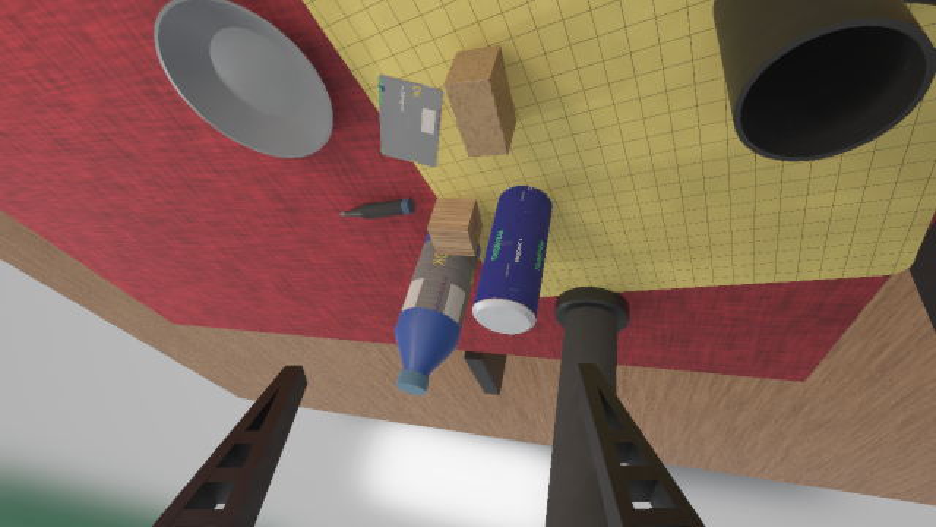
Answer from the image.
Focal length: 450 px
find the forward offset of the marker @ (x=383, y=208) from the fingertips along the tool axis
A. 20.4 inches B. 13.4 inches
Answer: B.
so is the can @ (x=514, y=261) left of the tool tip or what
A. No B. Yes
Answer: A.
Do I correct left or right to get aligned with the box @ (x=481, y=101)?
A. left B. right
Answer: B.
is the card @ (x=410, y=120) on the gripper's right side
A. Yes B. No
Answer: B.
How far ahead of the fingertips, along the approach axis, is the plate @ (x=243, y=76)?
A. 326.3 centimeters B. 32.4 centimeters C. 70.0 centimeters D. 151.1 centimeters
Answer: B.
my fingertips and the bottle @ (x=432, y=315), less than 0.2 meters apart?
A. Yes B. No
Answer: B.
